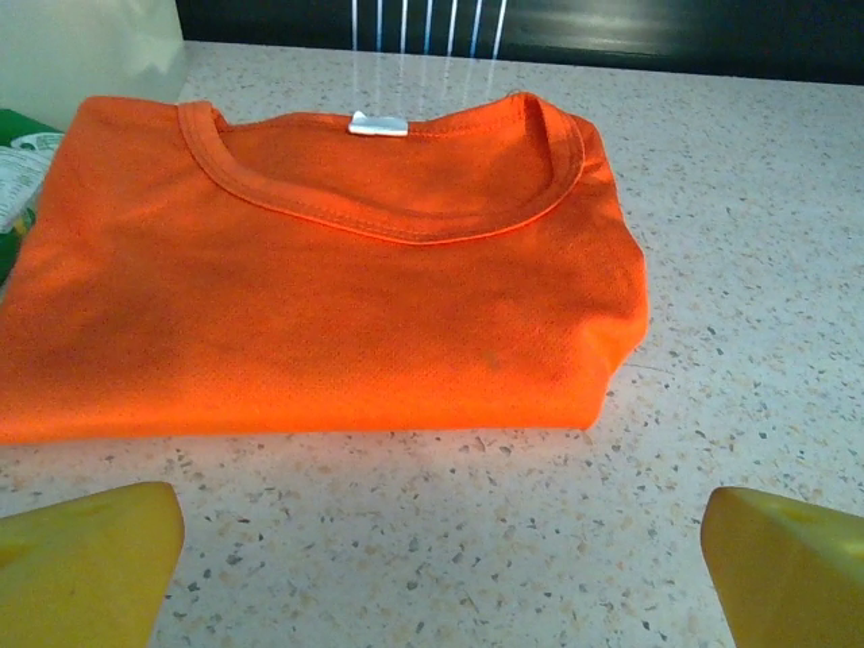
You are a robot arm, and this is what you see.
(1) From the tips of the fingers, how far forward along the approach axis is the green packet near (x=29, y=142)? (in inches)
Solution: roughly 7.3 inches
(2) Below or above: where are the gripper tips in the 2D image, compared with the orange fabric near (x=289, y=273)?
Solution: below
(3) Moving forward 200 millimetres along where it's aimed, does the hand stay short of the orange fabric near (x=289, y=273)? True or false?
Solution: false
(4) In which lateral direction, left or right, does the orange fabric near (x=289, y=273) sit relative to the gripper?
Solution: left
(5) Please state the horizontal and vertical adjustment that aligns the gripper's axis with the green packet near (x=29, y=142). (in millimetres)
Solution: 194 millimetres to the left, 38 millimetres up
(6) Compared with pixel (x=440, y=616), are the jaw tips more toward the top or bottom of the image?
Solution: top
